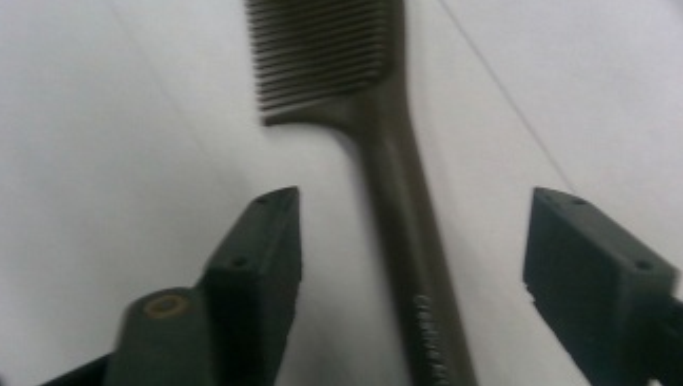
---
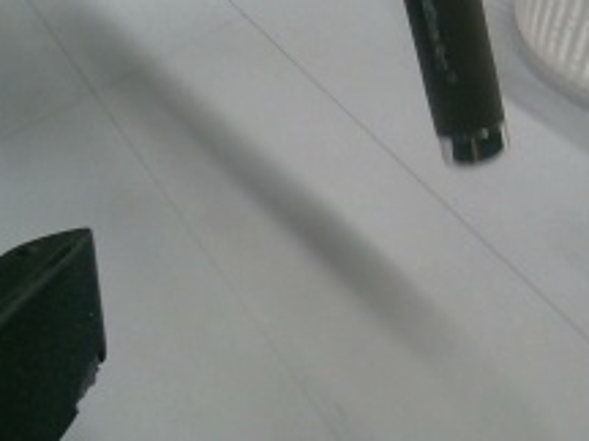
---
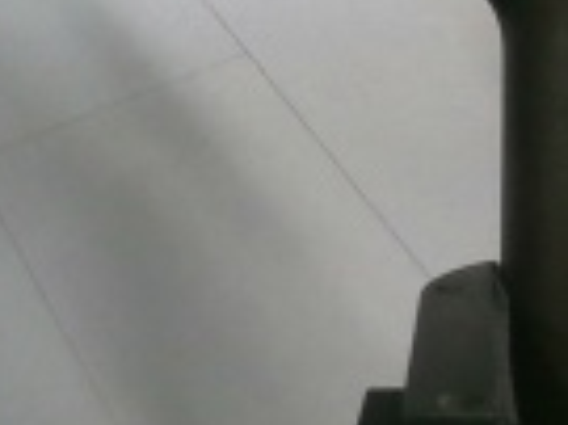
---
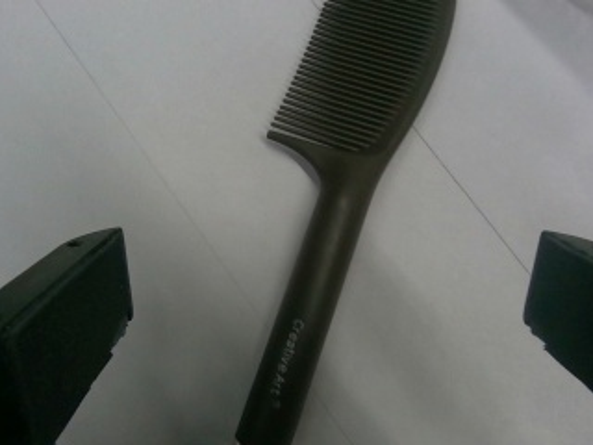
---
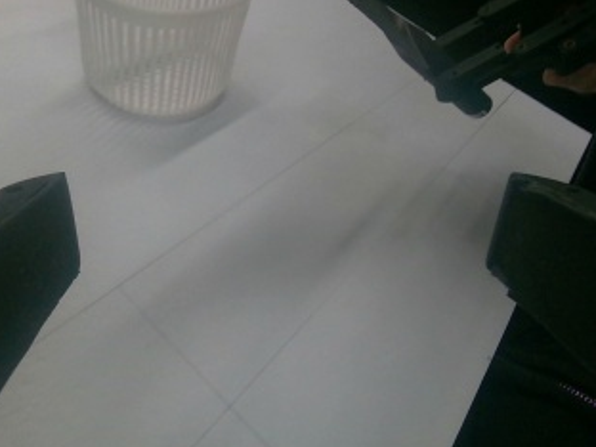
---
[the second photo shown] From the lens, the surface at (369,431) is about 0.20m away.
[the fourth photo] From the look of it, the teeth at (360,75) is 0.16m from the camera.
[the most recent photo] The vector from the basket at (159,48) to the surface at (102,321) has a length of 0.18m.
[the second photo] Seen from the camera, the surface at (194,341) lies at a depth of 0.23m.
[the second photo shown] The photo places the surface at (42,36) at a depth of 0.34m.
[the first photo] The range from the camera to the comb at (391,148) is 0.14m.
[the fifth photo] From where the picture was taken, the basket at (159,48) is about 0.27m away.
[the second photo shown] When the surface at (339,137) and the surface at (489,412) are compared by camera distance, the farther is the surface at (339,137).
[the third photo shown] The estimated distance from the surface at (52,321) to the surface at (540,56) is 0.21m.
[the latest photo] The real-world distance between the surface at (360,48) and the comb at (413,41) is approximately 0.29m.
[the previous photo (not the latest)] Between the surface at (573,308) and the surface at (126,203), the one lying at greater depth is the surface at (126,203).
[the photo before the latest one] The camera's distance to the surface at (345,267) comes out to 0.14m.
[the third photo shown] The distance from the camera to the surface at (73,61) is 0.33m.
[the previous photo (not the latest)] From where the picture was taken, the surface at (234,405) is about 0.15m away.
